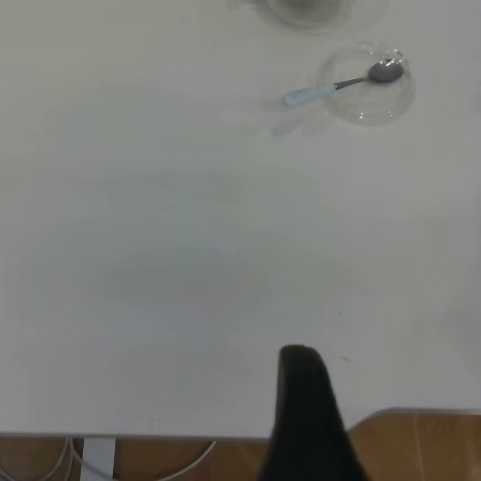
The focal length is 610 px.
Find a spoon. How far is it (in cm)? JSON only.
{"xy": [386, 70], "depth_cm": 58.1}
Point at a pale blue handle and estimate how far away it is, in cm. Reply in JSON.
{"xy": [306, 95], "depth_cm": 57.3}
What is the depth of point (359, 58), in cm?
59.1
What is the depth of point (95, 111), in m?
0.568
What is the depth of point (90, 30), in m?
0.609
